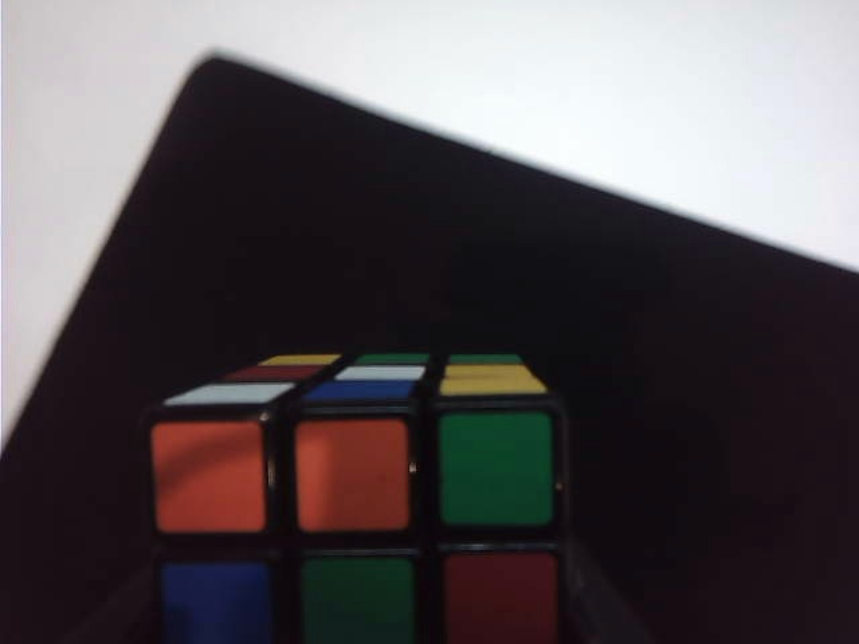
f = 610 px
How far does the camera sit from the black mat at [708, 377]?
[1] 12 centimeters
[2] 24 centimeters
2
